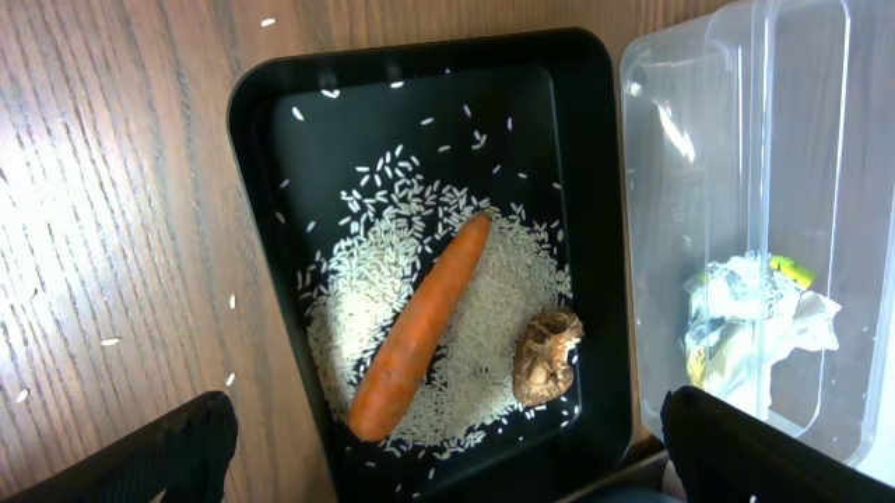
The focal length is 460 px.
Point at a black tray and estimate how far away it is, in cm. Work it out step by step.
Pixel: (533, 77)
Endpoints: (278, 293), (623, 258)
Size in pixels = √((623 - 278)² + (293 - 258)²) = 347 px
True size ≈ 19.0 cm
Distance from the camera = focal length · true size / size in pixels = 460 · 19.0 / 347 = 25.2 cm
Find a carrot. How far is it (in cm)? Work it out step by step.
Pixel: (393, 377)
Endpoints: (362, 439), (473, 217)
Size in pixels = √((473 - 362)² + (439 - 217)²) = 248 px
True size ≈ 13.2 cm
Distance from the camera = focal length · true size / size in pixels = 460 · 13.2 / 248 = 24.5 cm
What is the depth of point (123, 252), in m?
0.199
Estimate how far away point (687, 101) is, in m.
0.303
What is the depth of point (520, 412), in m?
0.304
